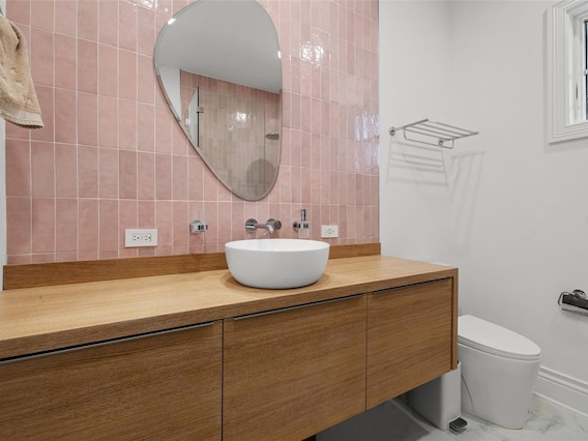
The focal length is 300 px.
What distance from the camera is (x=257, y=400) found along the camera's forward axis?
899 millimetres

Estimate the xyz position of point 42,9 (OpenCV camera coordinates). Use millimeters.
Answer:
(-893, -750, 1075)

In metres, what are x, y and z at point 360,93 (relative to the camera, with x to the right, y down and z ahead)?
(0.41, -0.78, 1.88)

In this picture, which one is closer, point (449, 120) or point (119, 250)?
point (119, 250)

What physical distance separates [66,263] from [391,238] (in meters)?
1.73

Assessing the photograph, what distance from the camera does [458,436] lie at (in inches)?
59.8

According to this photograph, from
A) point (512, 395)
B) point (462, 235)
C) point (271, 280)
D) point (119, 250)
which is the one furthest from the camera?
point (462, 235)

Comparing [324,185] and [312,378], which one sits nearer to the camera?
[312,378]

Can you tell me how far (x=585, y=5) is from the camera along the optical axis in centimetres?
173

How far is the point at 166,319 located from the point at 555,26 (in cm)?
256

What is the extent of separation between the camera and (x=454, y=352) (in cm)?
144

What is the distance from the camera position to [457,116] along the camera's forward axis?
2340 millimetres

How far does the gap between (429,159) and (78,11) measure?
2127 millimetres

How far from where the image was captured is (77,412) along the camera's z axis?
2.19 feet

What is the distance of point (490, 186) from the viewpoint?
213cm

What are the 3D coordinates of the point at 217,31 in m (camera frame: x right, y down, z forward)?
(-0.36, -0.89, 1.43)

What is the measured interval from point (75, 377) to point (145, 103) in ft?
3.37

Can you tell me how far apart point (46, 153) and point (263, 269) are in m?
0.89

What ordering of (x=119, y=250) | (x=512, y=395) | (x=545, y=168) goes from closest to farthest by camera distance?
(x=119, y=250) → (x=512, y=395) → (x=545, y=168)

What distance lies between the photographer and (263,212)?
5.02ft

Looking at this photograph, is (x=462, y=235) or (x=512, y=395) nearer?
(x=512, y=395)

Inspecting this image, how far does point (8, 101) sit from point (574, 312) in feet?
8.68

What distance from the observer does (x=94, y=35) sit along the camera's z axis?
1.16m
